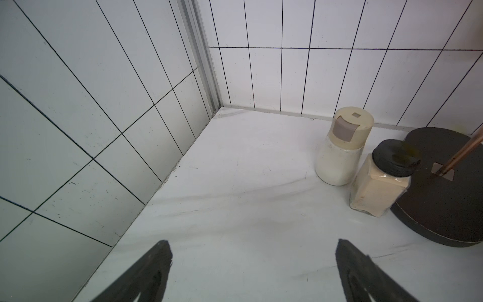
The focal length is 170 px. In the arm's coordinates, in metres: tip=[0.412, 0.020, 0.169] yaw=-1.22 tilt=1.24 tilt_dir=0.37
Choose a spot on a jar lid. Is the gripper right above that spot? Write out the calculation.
Jar lid: pixel (396, 157)
Going straight down, the gripper lands at: (258, 289)
Error right in the image ~ 0.157 m
Error up in the image ~ 0.092 m
Image right, in the arm's axes = (cos(yaw), sin(yaw)) = (cos(-1.22), sin(-1.22)) = (0.344, -0.939)
Image up, in the arm's axes = (-sin(yaw), cos(yaw)) = (0.939, 0.344)
Move = error right * image right + error up * image up = 0.157 * (0.344, -0.939) + 0.092 * (0.939, 0.344) = (0.140, -0.116) m
Goal = tip + move = (0.412, 0.020) + (0.140, -0.116) = (0.552, -0.096) m
Distance to move = sqrt(0.140**2 + (-0.116)**2) = 0.182 m
Lined up (within 0.02 m)? 0.182 >= 0.02, so no
